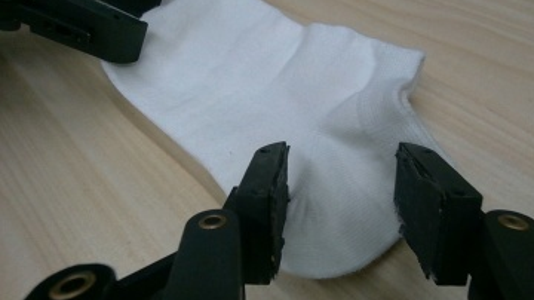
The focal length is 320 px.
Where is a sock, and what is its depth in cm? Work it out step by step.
Position in the image: (297, 119)
Edges: (208, 170), (356, 33)
Apparent span = sqrt((356 - 208)**2 + (170 - 33)**2) = 202 px
Real span ~ 7.7 cm
Depth = focal length * real span / apparent span = 320 * 7.7 / 202 = 12.2 cm
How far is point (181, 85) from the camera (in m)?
0.146
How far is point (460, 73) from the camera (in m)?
0.139
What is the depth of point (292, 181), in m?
0.100
